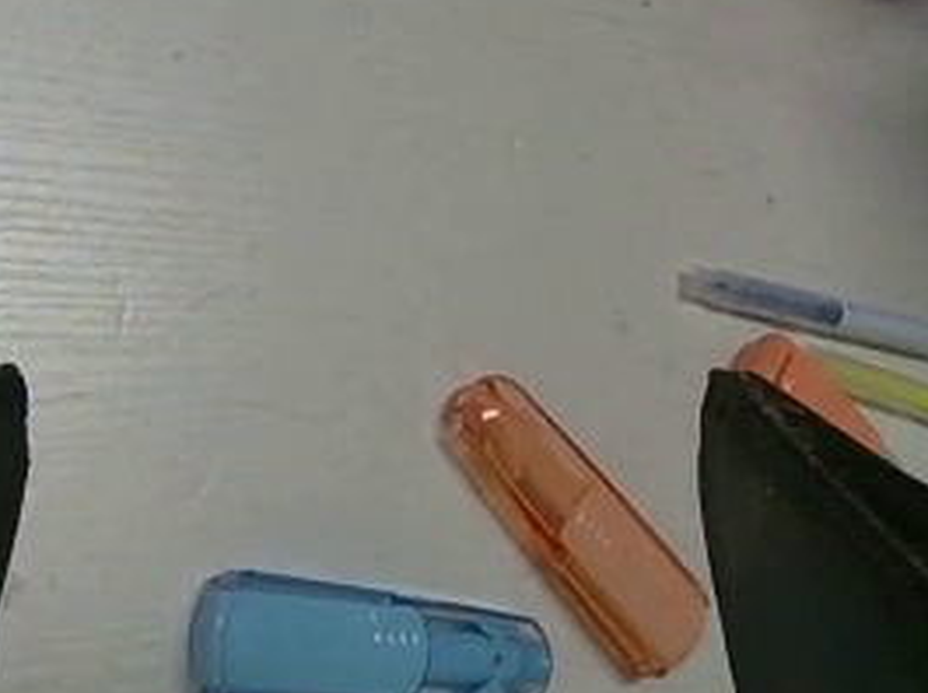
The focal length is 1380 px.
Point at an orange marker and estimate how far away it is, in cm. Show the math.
Pixel: (572, 519)
Edges: (459, 387), (686, 658)
Span in pixels = √((686 - 459)² + (658 - 387)²) = 354 px
Real span ≈ 8.7 cm
Distance from the camera = focal length × real span / span in pixels = 1380 × 8.7 / 354 = 33.9 cm
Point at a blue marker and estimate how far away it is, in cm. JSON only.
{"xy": [369, 645], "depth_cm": 28.4}
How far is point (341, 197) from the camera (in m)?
0.318
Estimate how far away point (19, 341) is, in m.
0.271
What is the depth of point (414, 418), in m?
0.316
